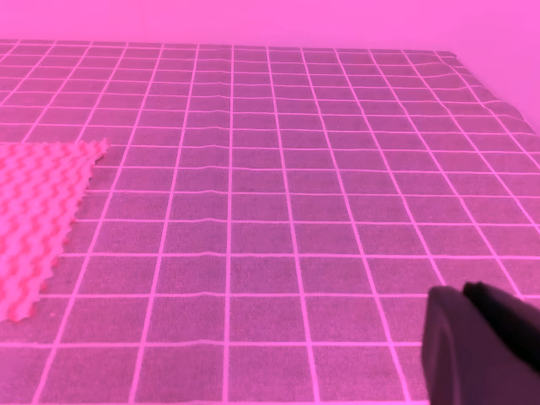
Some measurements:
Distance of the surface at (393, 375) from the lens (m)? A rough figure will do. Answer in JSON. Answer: {"result_m": 0.28}
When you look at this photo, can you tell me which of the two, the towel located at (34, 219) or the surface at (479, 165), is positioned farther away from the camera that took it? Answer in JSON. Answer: {"result": "surface at (479, 165)"}
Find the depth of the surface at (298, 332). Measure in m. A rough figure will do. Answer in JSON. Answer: {"result_m": 0.29}
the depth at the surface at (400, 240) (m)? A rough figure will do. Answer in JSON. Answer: {"result_m": 0.37}
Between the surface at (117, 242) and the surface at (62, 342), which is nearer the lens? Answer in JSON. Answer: {"result": "surface at (62, 342)"}
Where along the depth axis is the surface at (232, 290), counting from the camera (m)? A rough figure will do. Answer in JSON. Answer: {"result_m": 0.32}
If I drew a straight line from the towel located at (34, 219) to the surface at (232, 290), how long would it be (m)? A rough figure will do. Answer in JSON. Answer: {"result_m": 0.15}
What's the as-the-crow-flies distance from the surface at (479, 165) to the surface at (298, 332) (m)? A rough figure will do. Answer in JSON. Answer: {"result_m": 0.27}
